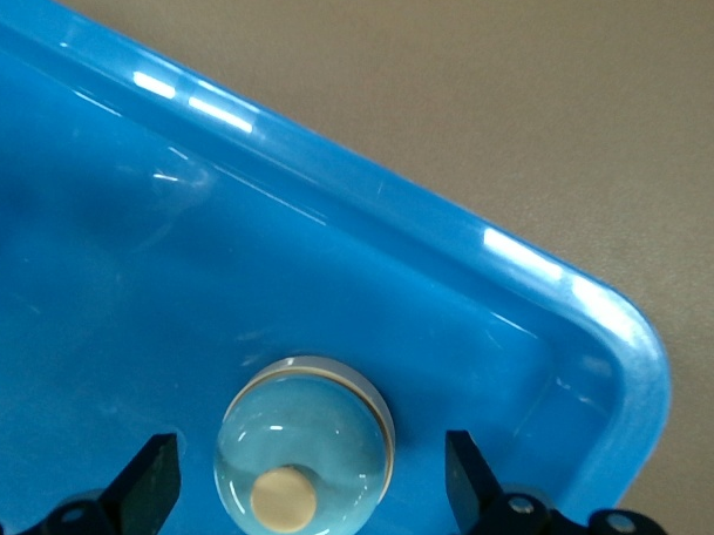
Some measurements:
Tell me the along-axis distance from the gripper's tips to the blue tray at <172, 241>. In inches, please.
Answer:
0.7
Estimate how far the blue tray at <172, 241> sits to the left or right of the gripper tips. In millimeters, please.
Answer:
53 to the left
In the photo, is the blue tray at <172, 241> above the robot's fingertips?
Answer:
yes
